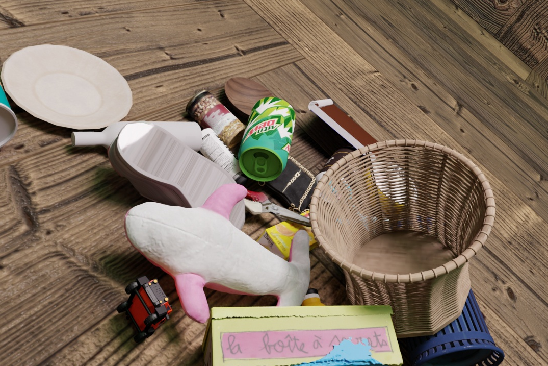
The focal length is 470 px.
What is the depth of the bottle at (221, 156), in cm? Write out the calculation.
Edges: (201, 130), (246, 182)
Physical span ~ 11.8 cm
Span in the image = sqrt((246 - 201)**2 + (182 - 130)**2) = 69 px
Distance from the camera = focal length * physical span / span in the image = 470 * 11.8 / 69 = 80.4 cm
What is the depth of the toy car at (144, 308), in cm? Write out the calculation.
Edges: (130, 283), (157, 328)
Physical span ~ 6.2 cm
Span in the image = sqrt((157 - 130)**2 + (328 - 283)**2) = 52 px
Distance from the camera = focal length * physical span / span in the image = 470 * 6.2 / 52 = 56.0 cm
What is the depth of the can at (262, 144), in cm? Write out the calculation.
Edges: (279, 97), (255, 180)
Physical span ~ 14.9 cm
Span in the image = sqrt((279 - 255)**2 + (180 - 97)**2) = 86 px
Distance from the camera = focal length * physical span / span in the image = 470 * 14.9 / 86 = 81.4 cm
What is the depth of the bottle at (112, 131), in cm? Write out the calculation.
Edges: (71, 133), (202, 136)
Physical span ~ 20.6 cm
Span in the image = sqrt((202 - 71)**2 + (136 - 133)**2) = 131 px
Distance from the camera = focal length * physical span / span in the image = 470 * 20.6 / 131 = 73.9 cm
